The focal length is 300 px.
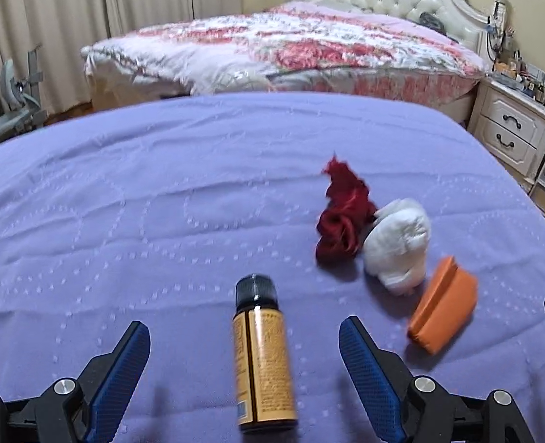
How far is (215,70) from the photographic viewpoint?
48.6 centimetres

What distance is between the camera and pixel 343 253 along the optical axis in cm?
15.9

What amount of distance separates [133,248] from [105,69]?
4.292ft

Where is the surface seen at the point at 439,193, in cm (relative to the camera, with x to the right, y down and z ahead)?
(14.2, -2.6, 22.5)

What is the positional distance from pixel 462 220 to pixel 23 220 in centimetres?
36.5

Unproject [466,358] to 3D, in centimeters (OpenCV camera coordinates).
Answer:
(10.6, 6.9, 12.3)

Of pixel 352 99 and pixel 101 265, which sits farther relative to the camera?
pixel 352 99

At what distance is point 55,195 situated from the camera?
0.218m

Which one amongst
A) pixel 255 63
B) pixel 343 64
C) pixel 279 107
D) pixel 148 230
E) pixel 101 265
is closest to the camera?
pixel 101 265

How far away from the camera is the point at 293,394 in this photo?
115 mm

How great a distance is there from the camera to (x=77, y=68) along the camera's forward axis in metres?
1.912

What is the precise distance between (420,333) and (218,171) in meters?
0.186

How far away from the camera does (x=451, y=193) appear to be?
0.227m

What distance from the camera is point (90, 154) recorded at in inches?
10.60

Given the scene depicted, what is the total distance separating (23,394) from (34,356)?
2.4cm

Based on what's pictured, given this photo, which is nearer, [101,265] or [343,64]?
[101,265]

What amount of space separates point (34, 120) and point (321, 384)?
7.451ft

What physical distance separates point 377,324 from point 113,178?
0.760 ft

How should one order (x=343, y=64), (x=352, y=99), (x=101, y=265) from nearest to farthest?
(x=101, y=265) → (x=352, y=99) → (x=343, y=64)

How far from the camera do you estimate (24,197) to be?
21.6cm

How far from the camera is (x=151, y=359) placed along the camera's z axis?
0.122 meters

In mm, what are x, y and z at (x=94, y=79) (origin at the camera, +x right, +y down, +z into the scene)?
(-1039, -892, 1432)

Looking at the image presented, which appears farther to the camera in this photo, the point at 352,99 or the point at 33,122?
the point at 33,122
